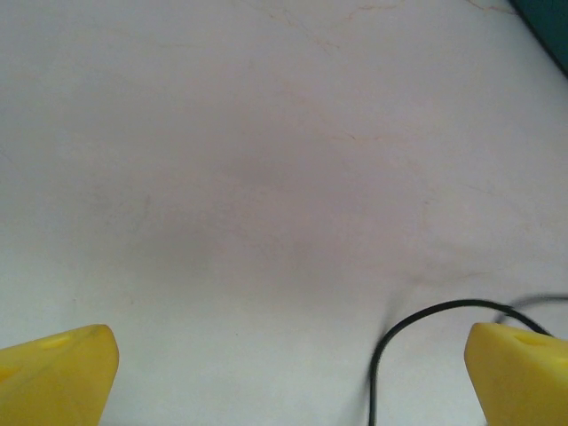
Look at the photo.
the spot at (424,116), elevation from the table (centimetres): 0
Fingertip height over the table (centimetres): 6
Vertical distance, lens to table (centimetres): 15
